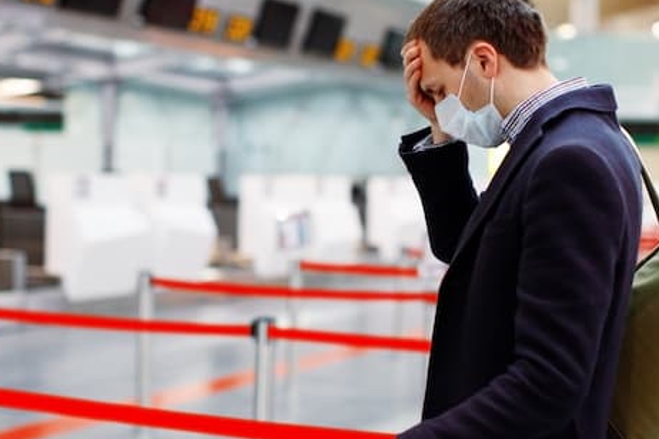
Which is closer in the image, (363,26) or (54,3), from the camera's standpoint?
(54,3)

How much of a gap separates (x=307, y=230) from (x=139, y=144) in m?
12.0

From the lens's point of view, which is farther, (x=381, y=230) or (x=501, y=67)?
(x=381, y=230)

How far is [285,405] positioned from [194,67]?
13291 mm

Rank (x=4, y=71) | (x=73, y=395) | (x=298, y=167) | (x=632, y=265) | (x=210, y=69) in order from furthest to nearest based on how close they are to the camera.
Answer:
(x=298, y=167)
(x=210, y=69)
(x=4, y=71)
(x=73, y=395)
(x=632, y=265)

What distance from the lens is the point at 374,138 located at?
2598cm

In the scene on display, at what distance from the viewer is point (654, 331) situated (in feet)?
7.13

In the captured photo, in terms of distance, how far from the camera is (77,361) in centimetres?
916

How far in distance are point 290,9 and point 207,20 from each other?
230 cm

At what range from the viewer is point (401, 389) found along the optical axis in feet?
27.4

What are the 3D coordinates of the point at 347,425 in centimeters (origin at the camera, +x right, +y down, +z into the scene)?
(11, 131, 711)

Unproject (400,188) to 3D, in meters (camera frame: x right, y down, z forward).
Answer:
(1.18, -0.51, 18.67)

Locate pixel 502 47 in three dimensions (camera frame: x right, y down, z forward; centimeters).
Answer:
(31, -31, 201)

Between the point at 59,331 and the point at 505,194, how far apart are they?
368 inches

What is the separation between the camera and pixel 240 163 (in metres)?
25.0

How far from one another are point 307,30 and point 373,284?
6.50 m

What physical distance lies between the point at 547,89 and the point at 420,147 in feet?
1.38

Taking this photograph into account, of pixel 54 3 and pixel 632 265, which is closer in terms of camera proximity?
pixel 632 265

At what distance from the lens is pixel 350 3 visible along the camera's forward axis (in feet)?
70.9

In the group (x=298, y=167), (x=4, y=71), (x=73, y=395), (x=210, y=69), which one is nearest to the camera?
(x=73, y=395)

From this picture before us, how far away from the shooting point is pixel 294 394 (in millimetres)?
8088

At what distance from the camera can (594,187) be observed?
1843 mm

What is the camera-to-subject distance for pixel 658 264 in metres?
2.23
